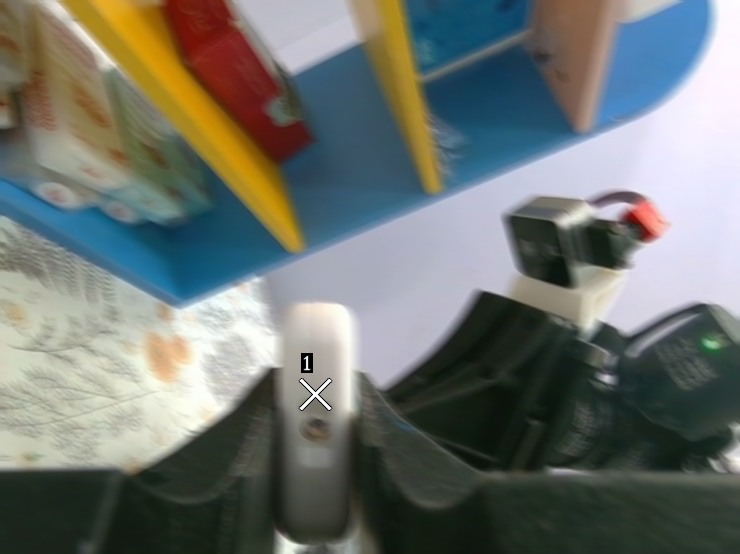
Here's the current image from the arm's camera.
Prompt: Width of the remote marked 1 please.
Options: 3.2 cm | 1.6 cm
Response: 1.6 cm

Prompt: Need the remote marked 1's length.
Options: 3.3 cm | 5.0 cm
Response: 5.0 cm

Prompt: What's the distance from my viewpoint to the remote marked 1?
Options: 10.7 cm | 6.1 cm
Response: 10.7 cm

